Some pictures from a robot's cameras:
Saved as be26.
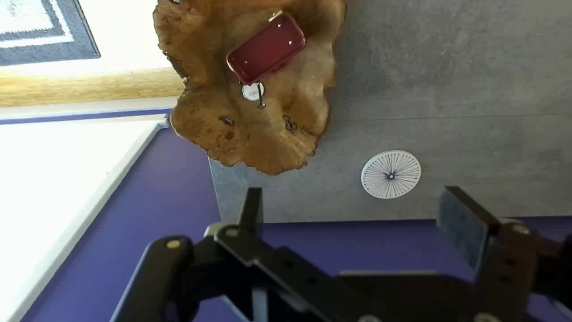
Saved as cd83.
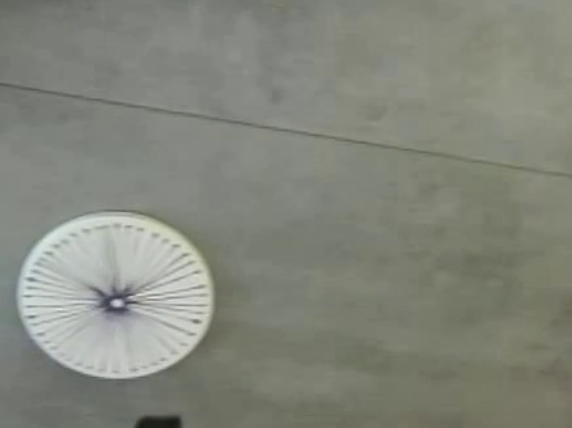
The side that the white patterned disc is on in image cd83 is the left.
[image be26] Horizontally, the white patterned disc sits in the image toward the right.
